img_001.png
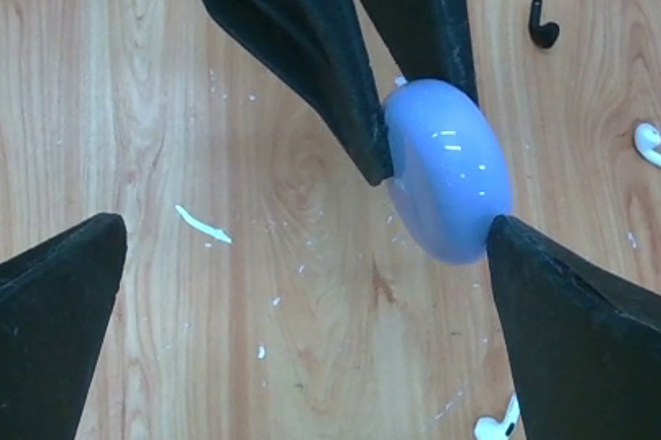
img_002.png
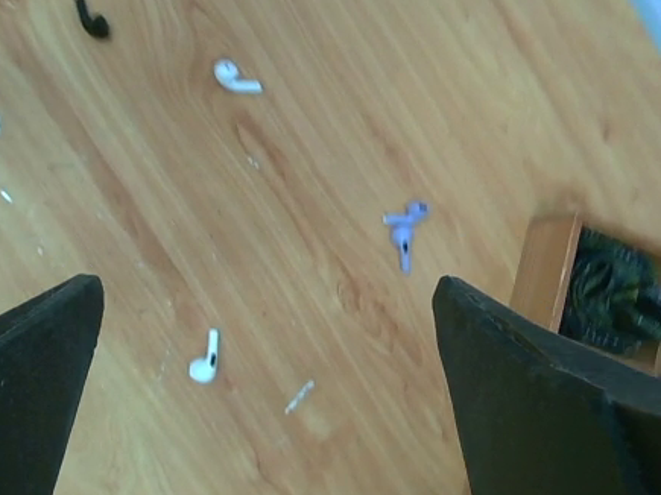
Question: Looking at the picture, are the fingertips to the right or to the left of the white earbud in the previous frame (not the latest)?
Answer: Left.

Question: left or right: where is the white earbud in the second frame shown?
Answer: Left.

